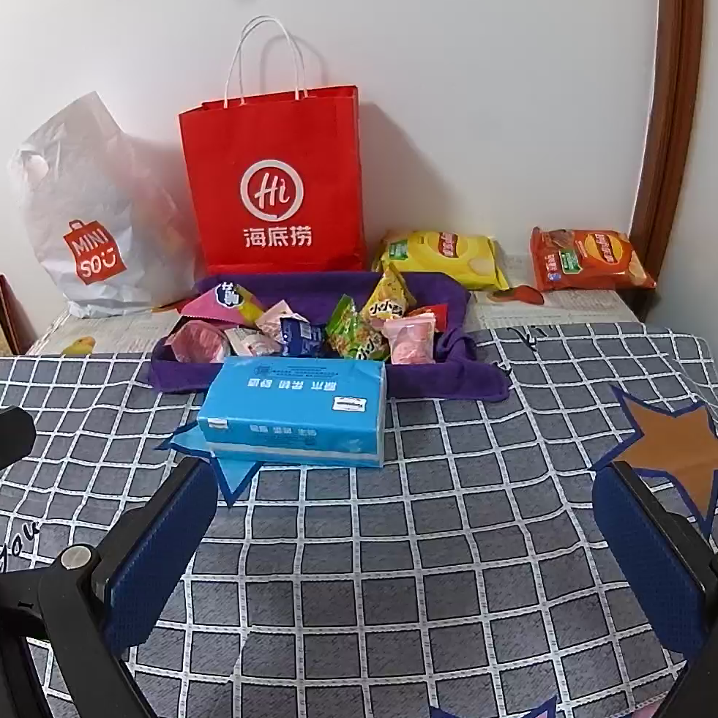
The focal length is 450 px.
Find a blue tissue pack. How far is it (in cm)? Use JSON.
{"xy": [298, 415], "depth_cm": 35.1}
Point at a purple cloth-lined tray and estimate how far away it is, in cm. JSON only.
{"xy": [449, 382], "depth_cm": 44.0}
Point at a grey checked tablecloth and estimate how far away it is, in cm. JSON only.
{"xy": [434, 569], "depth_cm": 28.9}
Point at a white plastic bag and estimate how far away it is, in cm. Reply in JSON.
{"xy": [94, 225], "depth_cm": 49.0}
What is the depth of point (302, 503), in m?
0.345
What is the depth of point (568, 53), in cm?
53.4
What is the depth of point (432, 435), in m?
0.409
